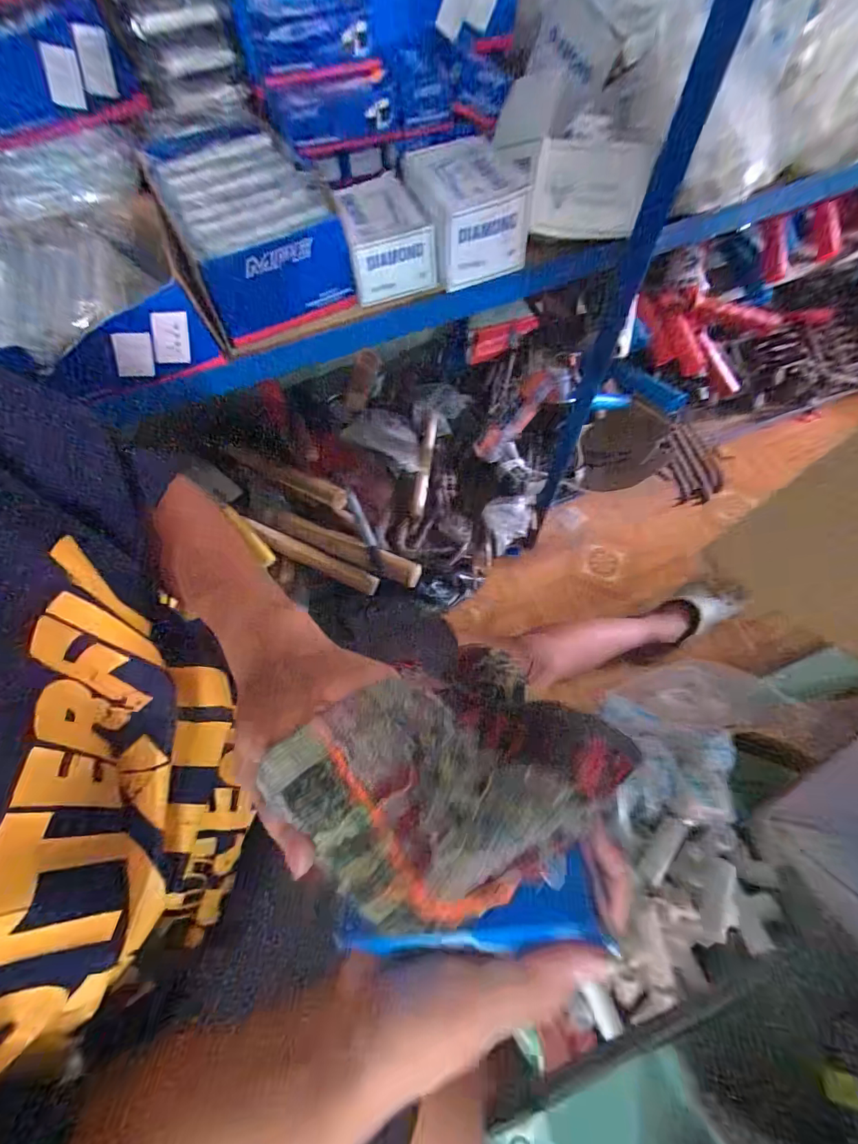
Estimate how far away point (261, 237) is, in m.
0.433
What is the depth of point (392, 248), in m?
0.445
